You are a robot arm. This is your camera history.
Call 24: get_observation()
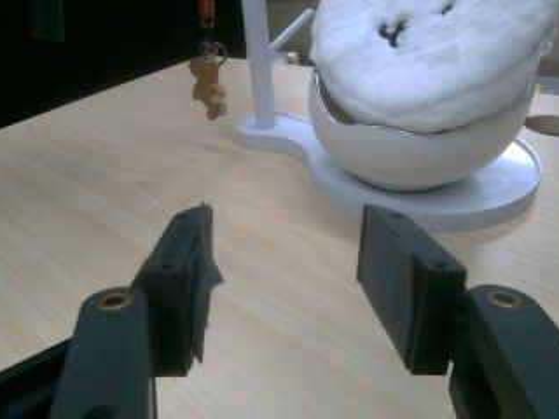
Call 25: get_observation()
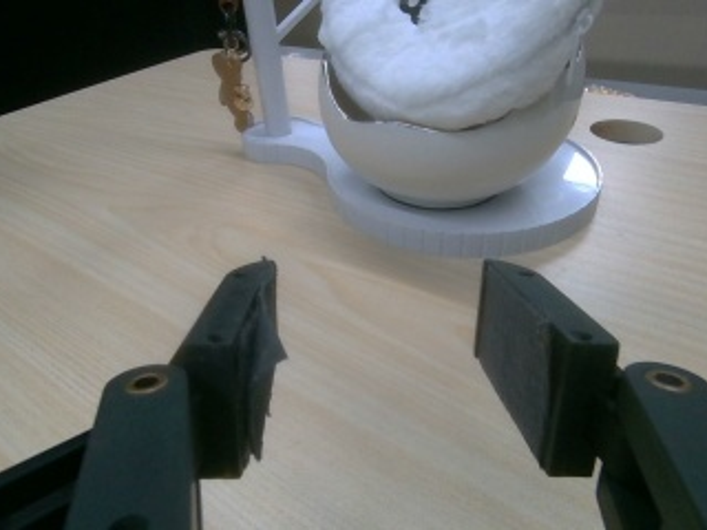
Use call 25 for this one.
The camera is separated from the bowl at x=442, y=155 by 21.7 centimeters.
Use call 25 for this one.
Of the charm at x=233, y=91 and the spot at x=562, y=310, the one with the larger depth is the charm at x=233, y=91.
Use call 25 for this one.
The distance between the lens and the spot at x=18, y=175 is 36.3 centimeters.
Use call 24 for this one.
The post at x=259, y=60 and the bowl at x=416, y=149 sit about 18.1 centimeters from each other.
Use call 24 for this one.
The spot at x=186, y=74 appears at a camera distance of 59.0 centimeters.
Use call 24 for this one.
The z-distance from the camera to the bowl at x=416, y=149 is 21.5 centimeters.
